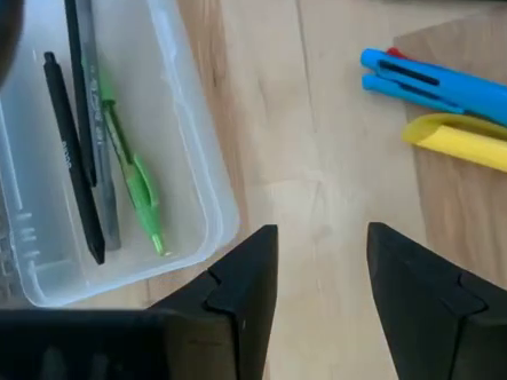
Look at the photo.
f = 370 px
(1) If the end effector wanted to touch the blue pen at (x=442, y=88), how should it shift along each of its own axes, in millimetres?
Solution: Right 51 millimetres / up 38 millimetres / forward 57 millimetres.
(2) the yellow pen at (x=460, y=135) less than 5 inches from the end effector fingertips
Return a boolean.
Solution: True
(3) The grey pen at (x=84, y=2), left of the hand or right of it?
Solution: Left.
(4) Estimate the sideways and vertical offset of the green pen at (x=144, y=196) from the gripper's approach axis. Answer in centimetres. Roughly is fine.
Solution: Left 9 centimetres / down 3 centimetres.
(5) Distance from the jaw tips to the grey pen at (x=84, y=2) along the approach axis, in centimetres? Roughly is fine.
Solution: ~17 centimetres.
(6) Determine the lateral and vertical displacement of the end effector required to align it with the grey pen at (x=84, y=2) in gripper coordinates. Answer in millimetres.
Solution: Left 146 millimetres / up 81 millimetres.
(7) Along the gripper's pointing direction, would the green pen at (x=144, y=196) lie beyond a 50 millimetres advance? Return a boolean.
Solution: True
